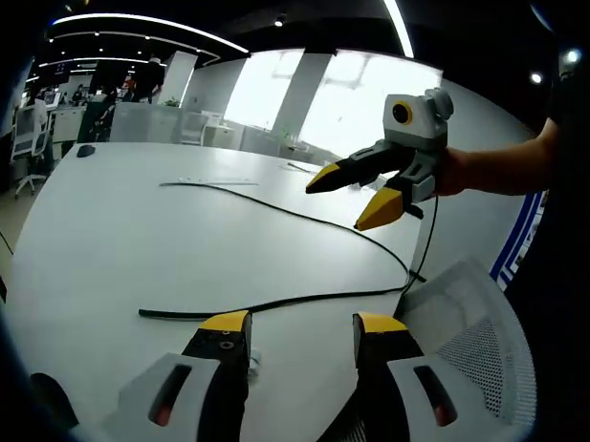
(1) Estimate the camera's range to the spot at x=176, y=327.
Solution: 0.17 m
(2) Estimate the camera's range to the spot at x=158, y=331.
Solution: 0.15 m
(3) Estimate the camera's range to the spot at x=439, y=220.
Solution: 1.94 m
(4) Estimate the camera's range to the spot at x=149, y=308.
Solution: 0.17 m
